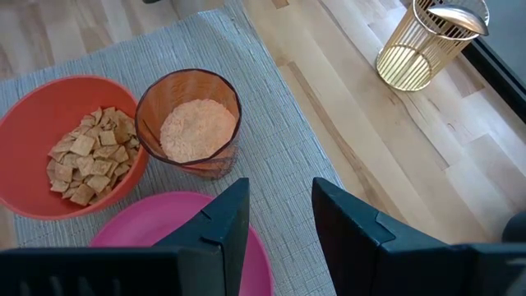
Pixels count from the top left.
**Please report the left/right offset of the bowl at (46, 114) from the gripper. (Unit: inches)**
10 in to the left.

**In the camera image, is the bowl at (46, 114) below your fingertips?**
No.

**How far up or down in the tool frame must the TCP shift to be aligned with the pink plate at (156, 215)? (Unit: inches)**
5 in down.

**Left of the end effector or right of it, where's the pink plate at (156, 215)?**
Left.

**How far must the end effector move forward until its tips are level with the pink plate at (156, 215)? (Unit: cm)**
15 cm.

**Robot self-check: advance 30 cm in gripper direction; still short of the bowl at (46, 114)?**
No.

